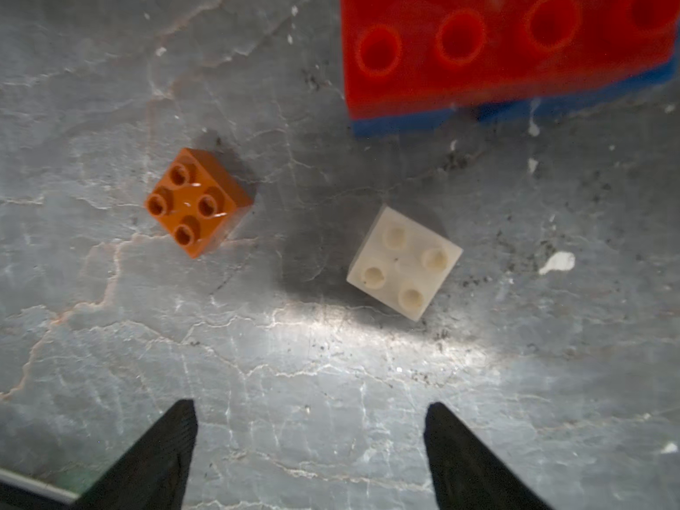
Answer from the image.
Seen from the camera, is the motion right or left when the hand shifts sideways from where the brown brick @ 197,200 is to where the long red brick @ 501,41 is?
right
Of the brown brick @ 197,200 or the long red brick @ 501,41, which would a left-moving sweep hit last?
the brown brick
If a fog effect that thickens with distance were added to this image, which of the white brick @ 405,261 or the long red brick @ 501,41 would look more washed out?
the white brick
